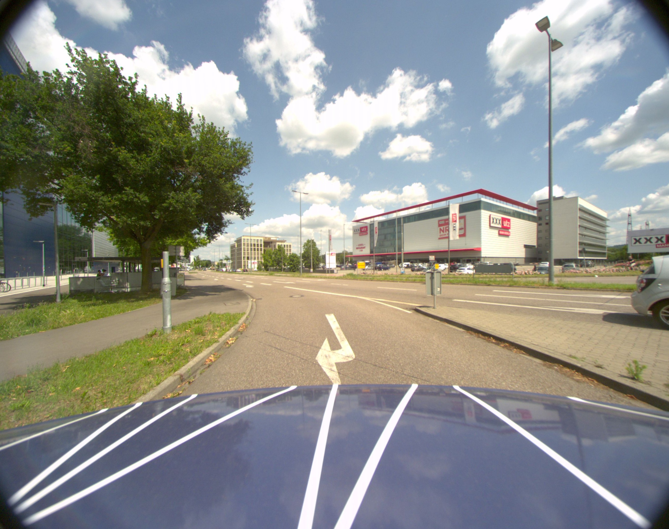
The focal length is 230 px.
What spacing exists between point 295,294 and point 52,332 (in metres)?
9.56

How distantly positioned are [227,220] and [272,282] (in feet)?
33.2

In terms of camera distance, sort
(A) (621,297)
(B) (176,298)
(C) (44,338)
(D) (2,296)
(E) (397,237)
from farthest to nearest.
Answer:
(E) (397,237) → (D) (2,296) → (B) (176,298) → (A) (621,297) → (C) (44,338)

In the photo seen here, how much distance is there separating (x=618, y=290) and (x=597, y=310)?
397 cm

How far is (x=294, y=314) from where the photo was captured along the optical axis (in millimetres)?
8454

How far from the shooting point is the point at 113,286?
16.0 m

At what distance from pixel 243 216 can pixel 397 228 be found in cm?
4110

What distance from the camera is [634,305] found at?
4882 mm

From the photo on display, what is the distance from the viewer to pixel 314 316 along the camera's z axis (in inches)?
316

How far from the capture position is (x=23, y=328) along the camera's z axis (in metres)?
6.72

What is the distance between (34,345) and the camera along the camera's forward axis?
552 centimetres

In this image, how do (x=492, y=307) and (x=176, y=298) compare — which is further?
(x=176, y=298)

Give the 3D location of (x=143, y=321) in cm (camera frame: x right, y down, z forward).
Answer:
(-613, 173, 749)

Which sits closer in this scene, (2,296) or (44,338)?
(44,338)

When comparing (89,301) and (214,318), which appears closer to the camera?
(214,318)

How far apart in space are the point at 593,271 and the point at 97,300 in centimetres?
4241

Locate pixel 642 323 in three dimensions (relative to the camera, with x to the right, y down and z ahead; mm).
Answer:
(6215, 1128, 4764)

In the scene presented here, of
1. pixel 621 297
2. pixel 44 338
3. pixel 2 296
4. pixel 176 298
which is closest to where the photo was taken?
pixel 44 338

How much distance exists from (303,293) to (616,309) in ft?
42.8

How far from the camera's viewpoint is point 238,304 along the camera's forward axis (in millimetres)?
10193

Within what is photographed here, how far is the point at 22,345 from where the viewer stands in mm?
5610

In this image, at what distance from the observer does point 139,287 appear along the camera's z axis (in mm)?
16885

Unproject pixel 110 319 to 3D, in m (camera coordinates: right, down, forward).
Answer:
(-7.53, 1.74, 7.84)
